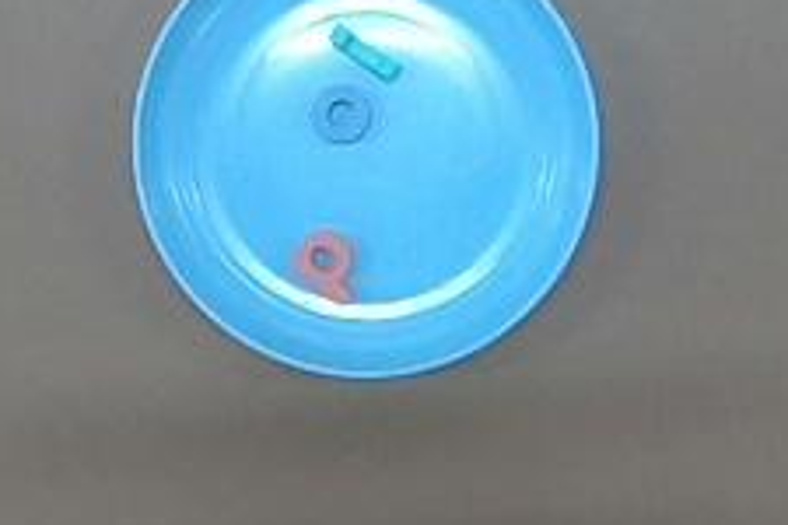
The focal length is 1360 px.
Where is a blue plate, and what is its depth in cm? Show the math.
Pixel: (365, 110)
Edge pixels: (134, 145), (597, 145)
Apparent size = 597 - 134 = 463 px
Real size ≈ 19.6 cm
Depth = focal length * real size / apparent size = 1360 * 19.6 / 463 = 57.6 cm
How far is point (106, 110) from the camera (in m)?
0.601
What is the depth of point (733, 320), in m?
0.608
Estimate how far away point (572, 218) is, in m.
0.577
